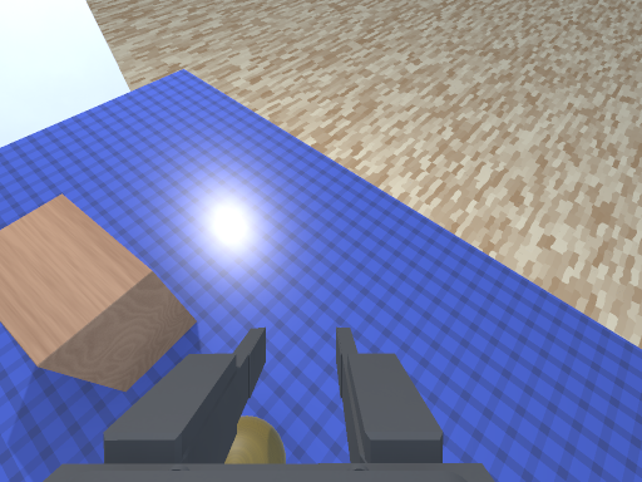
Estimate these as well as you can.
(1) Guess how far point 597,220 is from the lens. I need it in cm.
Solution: 111.5 cm from the camera.
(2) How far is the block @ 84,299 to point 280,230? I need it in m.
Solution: It's about 0.142 m.
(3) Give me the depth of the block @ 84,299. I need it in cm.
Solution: 13.8 cm.
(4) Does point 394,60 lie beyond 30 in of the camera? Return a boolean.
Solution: true
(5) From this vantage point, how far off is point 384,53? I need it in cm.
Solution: Somewhere near 174.5 cm.
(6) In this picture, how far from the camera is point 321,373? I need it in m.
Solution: Roughly 0.194 m.
